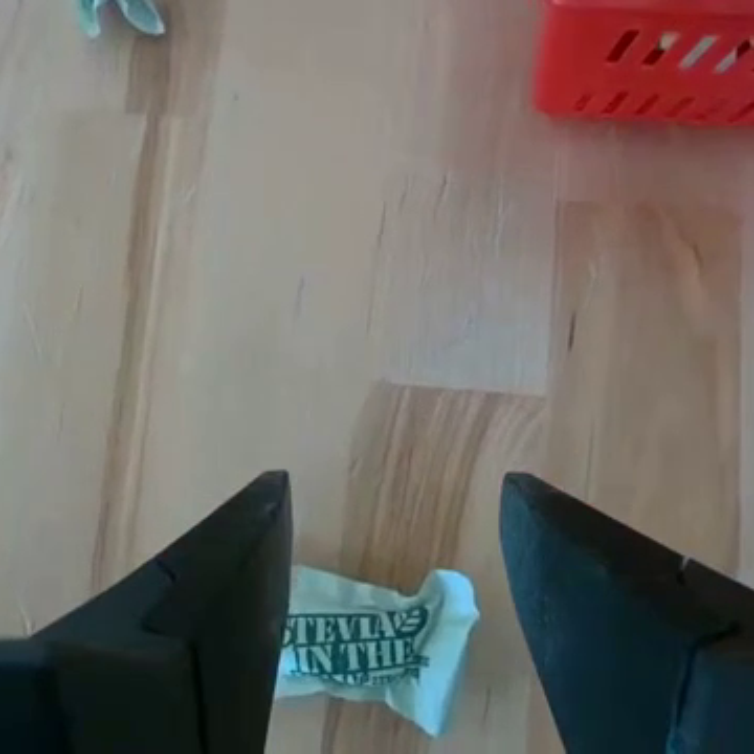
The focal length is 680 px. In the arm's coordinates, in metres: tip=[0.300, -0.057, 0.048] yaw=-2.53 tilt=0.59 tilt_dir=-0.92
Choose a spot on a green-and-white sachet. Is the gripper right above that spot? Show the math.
Green-and-white sachet: pixel (371, 641)
Spot straight below the gripper: (387, 516)
Offset right in the picture ≈ -0.003 m
Offset up in the picture ≈ -0.026 m
Picture right, in the arm's axes = (cos(yaw), sin(yaw)) = (cos(-2.53), sin(-2.53)) = (-0.819, -0.574)
Picture up, in the arm's axes = (-sin(yaw), cos(yaw)) = (0.574, -0.819)
Move = offset right × picture right + offset up × picture up = -0.003 × (-0.819, -0.574) + (-0.026) × (0.574, -0.819) = (-0.012, 0.023) m
New position = tip + move = (0.300, -0.057) + (-0.012, 0.023) = (0.288, -0.034) m
Distance to move = √((-0.012)² + 0.023²) = 0.026 m
Lined up (within 0.02 m)? 0.026 ≥ 0.02, so no
